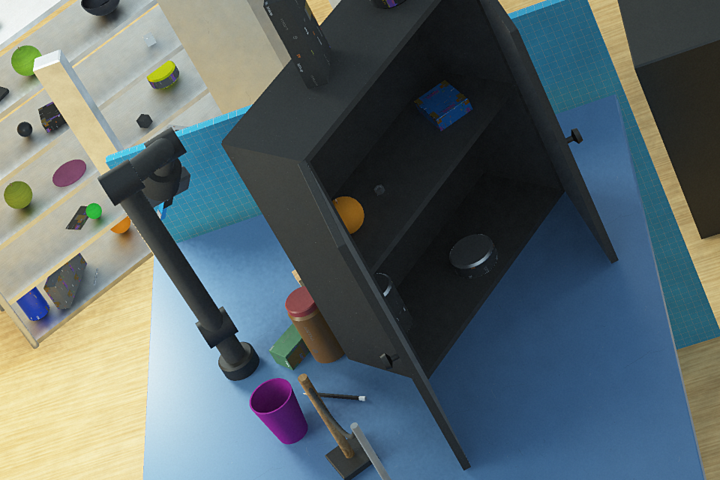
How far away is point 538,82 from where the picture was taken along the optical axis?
320.2 cm

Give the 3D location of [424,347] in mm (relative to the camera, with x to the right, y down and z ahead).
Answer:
(114, 191, 3497)

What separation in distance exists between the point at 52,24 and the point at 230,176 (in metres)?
1.337

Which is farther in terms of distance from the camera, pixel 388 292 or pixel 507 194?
pixel 507 194

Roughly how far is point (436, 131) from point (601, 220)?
1.084ft

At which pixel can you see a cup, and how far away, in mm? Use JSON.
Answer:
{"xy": [279, 410], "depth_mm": 3403}

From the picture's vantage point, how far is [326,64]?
3243 millimetres

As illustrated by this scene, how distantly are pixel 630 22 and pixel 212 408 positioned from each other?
1.382 m

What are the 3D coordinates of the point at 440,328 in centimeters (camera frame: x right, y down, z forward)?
(14.4, 15.8, 351.5)

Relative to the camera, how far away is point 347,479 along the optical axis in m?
3.352

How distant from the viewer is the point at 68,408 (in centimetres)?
503.4

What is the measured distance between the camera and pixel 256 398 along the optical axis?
345.8 centimetres

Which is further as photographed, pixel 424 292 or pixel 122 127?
pixel 122 127

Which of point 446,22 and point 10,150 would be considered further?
point 10,150

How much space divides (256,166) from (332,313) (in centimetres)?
37.5

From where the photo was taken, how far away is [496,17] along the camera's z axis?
3229 mm

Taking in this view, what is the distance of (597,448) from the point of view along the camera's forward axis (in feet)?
10.479

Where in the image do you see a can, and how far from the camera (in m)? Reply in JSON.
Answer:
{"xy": [473, 256], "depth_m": 3.561}

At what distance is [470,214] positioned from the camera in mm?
3700
